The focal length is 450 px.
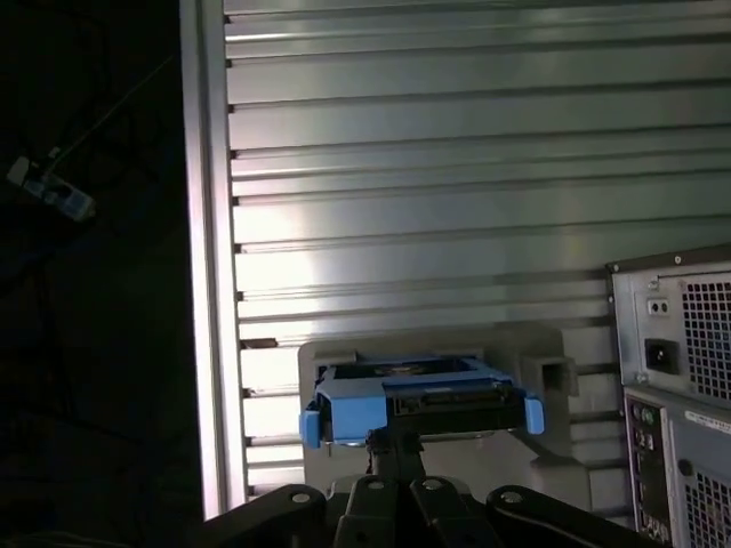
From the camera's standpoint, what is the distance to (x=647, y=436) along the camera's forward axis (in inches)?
13.27

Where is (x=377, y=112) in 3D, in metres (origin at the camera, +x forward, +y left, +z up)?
(0.382, -0.010, 0.142)

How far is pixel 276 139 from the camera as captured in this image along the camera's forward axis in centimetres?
37.9

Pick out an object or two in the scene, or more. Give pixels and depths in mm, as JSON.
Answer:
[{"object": "worktop", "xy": [458, 171], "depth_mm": 381}, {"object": "grey holder", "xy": [549, 376], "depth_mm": 348}]

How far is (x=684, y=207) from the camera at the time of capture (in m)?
0.38

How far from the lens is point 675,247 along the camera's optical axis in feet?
1.25

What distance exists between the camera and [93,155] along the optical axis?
1.18 metres

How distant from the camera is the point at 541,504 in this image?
0.348ft

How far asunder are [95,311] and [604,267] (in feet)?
3.93

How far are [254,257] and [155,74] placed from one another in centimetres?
108.3

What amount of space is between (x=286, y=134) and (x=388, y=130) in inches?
3.41

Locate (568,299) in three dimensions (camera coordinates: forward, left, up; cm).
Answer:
(37.7, -17.0, -1.7)

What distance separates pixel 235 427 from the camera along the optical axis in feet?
1.21

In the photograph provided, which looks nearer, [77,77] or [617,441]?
[617,441]

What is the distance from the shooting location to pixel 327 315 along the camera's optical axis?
37.4 cm

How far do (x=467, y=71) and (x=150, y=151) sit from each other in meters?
1.05

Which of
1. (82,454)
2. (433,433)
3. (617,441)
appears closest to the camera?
(433,433)

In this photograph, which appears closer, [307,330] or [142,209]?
[307,330]
